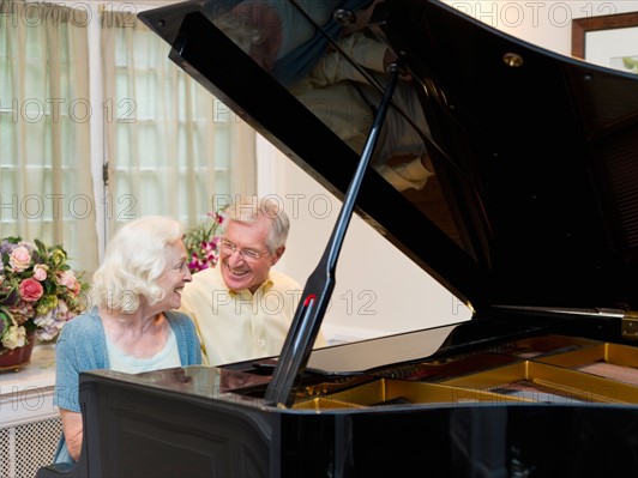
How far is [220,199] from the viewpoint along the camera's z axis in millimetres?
4709

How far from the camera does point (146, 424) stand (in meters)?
1.75

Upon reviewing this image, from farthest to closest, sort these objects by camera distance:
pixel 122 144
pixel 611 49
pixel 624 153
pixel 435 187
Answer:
pixel 122 144 → pixel 611 49 → pixel 435 187 → pixel 624 153

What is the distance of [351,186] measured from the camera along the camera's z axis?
1.91 metres

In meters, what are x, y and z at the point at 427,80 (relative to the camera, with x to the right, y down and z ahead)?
(0.22, -0.32, 1.94)

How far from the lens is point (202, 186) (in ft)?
15.3

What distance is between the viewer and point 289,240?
4.94 m

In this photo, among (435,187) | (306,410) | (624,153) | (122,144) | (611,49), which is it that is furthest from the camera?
(122,144)

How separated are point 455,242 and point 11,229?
7.41 feet

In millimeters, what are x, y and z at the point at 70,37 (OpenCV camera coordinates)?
(-1092, -884, 4204)

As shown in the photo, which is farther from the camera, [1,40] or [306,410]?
[1,40]

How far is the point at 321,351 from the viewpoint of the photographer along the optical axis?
2.38 metres

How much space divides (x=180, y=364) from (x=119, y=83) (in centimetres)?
231

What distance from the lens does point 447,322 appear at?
420 cm

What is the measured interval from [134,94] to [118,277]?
2.31 meters

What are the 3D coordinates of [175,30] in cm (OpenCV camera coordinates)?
(-29, -42, 192)

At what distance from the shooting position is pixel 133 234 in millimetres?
2329

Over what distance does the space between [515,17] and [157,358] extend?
7.38ft

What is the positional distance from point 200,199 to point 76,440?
2.45 metres

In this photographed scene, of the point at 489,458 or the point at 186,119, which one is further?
the point at 186,119

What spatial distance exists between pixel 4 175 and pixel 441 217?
7.59ft

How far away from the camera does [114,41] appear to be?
4355mm
